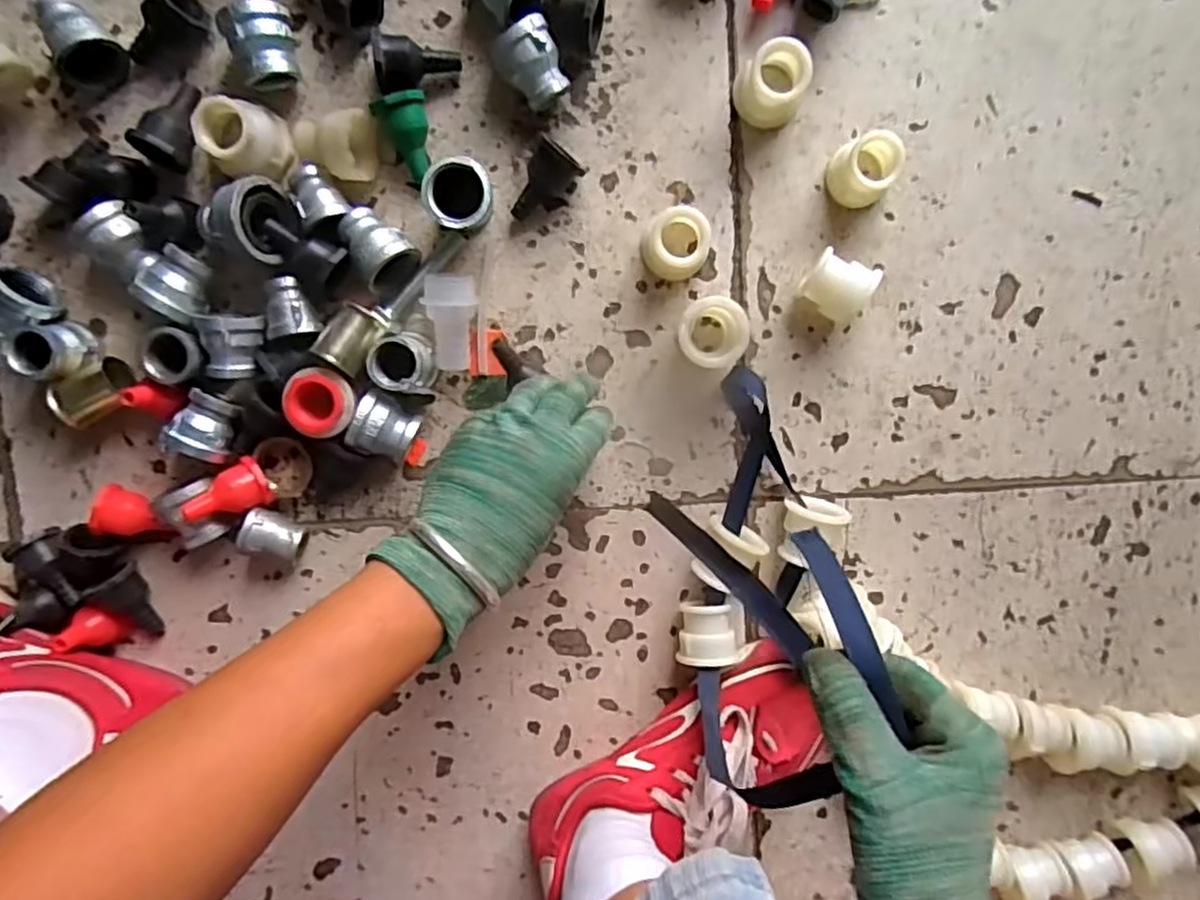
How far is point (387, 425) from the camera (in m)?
0.43
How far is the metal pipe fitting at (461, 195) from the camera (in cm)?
43.1
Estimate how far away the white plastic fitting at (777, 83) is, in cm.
42.0
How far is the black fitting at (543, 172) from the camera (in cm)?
43.7
